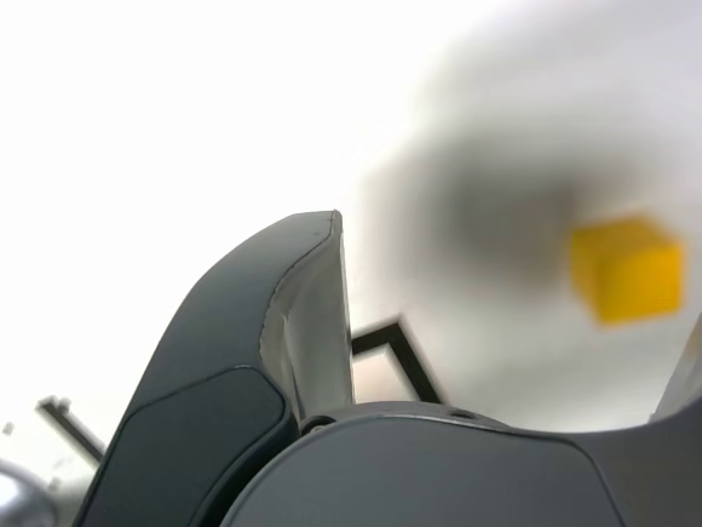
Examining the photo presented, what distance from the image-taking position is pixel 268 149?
0.256 meters

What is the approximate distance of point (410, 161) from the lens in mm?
254

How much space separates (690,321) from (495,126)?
6.84 inches

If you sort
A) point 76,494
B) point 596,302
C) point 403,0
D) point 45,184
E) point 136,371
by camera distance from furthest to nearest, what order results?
point 76,494
point 136,371
point 45,184
point 596,302
point 403,0

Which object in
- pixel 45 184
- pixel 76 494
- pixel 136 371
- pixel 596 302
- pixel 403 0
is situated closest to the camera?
pixel 403 0

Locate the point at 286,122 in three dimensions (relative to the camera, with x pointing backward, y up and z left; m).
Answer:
(-0.249, 0.074, 0.034)

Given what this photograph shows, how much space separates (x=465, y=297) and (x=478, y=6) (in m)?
0.157

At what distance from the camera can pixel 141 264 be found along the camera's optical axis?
293 mm

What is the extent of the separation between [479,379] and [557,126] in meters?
0.167

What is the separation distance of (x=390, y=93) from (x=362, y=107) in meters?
0.016

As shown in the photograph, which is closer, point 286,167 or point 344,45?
point 344,45

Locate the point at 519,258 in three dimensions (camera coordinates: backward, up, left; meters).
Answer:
(-0.277, 0.003, -0.098)

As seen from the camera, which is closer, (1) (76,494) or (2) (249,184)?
(2) (249,184)

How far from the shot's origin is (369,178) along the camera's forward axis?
0.260 metres

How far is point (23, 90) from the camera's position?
0.249m

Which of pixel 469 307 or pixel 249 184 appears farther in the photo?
pixel 469 307

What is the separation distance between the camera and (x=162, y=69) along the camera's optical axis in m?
0.240

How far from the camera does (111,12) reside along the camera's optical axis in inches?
9.02

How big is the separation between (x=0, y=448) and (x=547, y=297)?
44.1 cm

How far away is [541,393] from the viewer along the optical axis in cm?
32.0

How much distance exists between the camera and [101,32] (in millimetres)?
233

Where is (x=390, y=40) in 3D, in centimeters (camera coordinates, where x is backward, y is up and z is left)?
(-22.8, 10.8, -1.9)

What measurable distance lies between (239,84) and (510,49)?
13.6 centimetres
